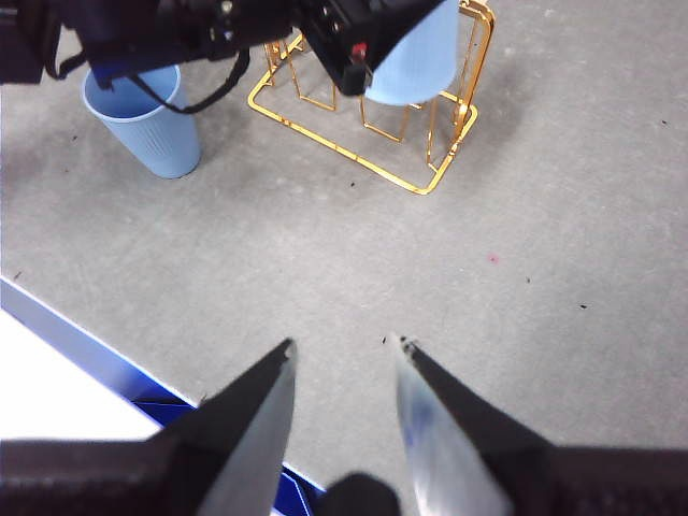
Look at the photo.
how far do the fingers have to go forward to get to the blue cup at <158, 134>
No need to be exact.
Approximately 33 centimeters
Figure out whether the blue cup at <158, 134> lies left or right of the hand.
Left
